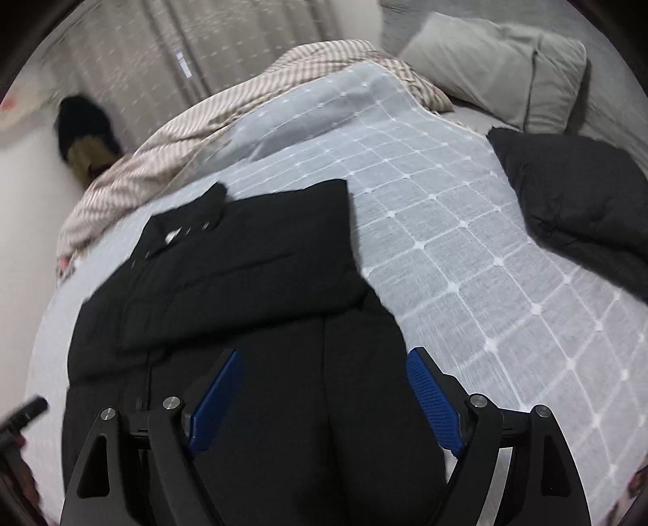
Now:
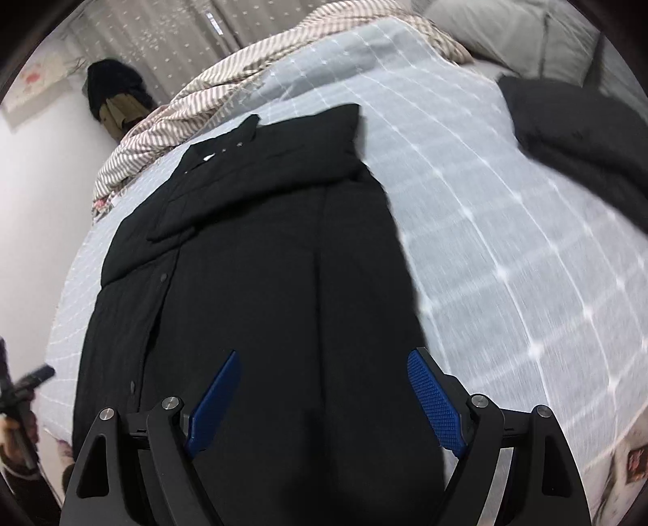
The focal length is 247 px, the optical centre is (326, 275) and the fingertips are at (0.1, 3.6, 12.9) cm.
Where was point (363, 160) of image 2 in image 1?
[362, 269]
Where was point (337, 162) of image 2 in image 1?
[337, 284]
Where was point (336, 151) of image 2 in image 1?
[334, 266]
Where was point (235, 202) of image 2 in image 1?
[210, 334]
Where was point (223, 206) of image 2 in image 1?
[196, 336]
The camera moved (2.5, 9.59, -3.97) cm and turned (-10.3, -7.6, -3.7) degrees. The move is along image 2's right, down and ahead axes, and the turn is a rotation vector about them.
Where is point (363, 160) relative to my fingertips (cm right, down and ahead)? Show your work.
In image 1: (362, 269)
Lens distortion: too large to triangulate
Estimated depth ≈ 29.2 cm
Right of the camera ≈ 4.9 cm
Down from the camera ≈ -14.9 cm
From the fingertips = (right, down, depth) - fingertips = (4.9, -14.9, 29.2) - (0.1, 3.6, 12.9) = (4.8, -18.5, 16.3) cm
Would closing now pinch that exact spot? no
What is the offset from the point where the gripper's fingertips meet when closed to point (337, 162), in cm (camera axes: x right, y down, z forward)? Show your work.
In image 1: (337, 284)
Lens distortion: too large to triangulate
Estimated depth ≈ 25.5 cm
Right of the camera ≈ 1.3 cm
Down from the camera ≈ -12.6 cm
From the fingertips = (right, down, depth) - fingertips = (1.3, -12.6, 25.5) - (0.1, 3.6, 12.9) = (1.2, -16.2, 12.6) cm
Would closing now pinch that exact spot? no
